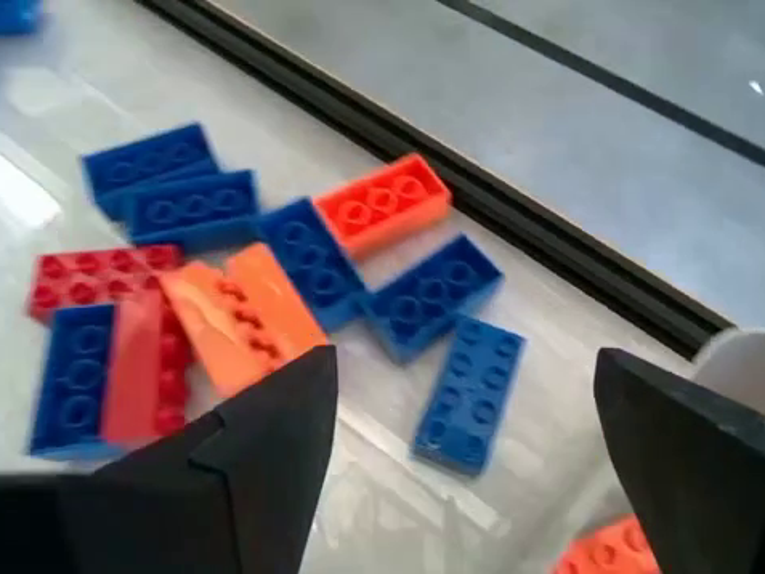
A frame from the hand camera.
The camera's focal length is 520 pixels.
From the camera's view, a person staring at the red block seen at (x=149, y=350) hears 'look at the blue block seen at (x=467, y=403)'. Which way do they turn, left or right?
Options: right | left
right
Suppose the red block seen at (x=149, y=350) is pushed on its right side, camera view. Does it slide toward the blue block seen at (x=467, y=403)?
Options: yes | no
no
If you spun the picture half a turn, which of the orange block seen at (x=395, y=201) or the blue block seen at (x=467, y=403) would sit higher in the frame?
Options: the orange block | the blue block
the blue block
